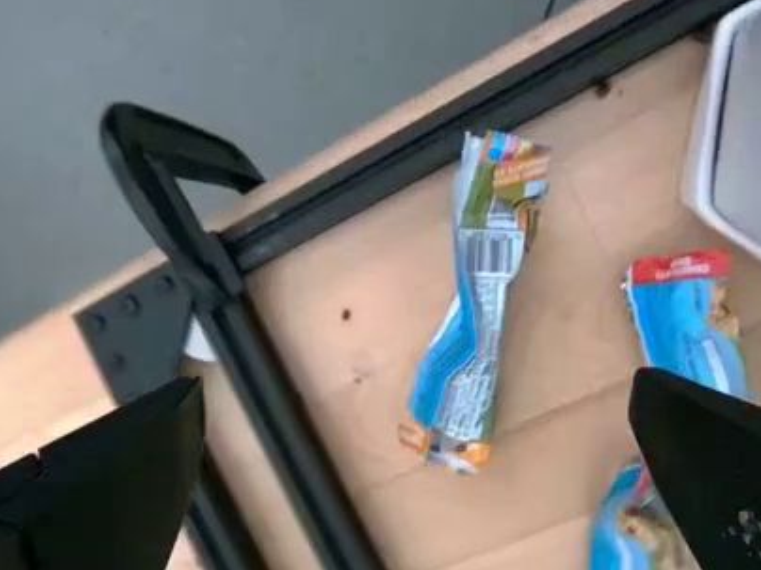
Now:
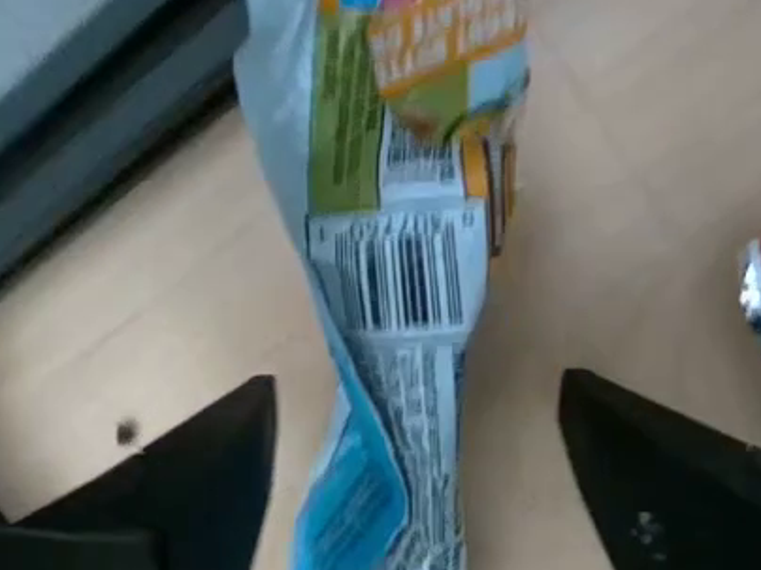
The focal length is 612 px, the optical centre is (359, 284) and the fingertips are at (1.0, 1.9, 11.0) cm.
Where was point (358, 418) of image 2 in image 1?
[463, 306]
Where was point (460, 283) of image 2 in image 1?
[511, 259]
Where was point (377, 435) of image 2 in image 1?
[470, 313]
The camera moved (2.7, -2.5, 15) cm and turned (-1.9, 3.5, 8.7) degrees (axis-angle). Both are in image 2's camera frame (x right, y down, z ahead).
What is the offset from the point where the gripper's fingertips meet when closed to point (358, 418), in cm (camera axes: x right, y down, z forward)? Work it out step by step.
Match in image 1: (463, 306)
Lens distortion: small
Corrected for the turn = (463, 306) rotated by (1.9, -3.5, -8.7) degrees = (426, 273)
Disparity in y = 273 − 418 = -145 px
Pixels from centre = 273 − 284 = -11 px
Depth = (focal length × move down − pixels from centre × move ahead) / disparity = (612 × (-2.5) − (-11) × 15) / (-145) = (-1530 − (-165)) / (-145) = -1365 / (-145) = 9.4 cm
Right of the camera = (x − centre x) × depth / focal length = (358 − 359) × 9.4 / 612 = 0.0 cm
Down from the camera = (y − centre y) × depth / focal length = (418 − 284) × 9.4 / 612 = 2.1 cm
From the fingertips = (right, down, depth) − fingertips = (0.0, 2.1, 9.4) − (1.0, 1.9, 11.0) = (-1.0, 0.2, -1.6) cm
Would closing now pinch that exact spot? yes
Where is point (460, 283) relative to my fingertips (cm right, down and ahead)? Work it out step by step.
Match in image 1: (511, 259)
Lens distortion: small
Corrected for the turn = (511, 259) rotated by (1.9, -3.5, -8.7) degrees = (465, 219)
Disparity in y = 219 − 283 = -64 px
Pixels from centre = 219 − 284 = -65 px
Depth = (focal length × move down − pixels from centre × move ahead) / disparity = (612 × (-2.5) − (-65) × 15) / (-64) = (-1530 − (-975)) / (-64) = -555 / (-64) = 8.7 cm
Right of the camera = (x − centre x) × depth / focal length = (460 − 359) × 8.7 / 612 = 1.4 cm
Down from the camera = (y − centre y) × depth / focal length = (283 − 284) × 8.7 / 612 = 0.0 cm
From the fingertips = (right, down, depth) − fingertips = (1.4, 0.0, 8.7) − (1.0, 1.9, 11.0) = (0.4, -1.9, -2.3) cm
Would closing now pinch that exact spot? no
